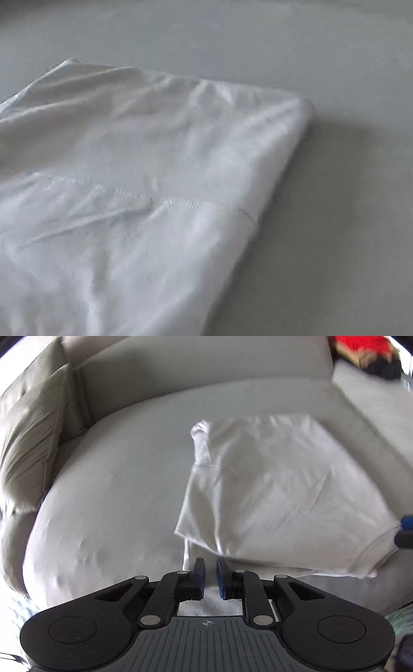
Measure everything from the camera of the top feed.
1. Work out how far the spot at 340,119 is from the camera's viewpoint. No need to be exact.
About 0.35 m
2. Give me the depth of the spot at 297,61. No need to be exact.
About 0.43 m
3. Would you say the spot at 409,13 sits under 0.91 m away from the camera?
Yes
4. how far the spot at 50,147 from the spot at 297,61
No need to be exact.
About 0.24 m
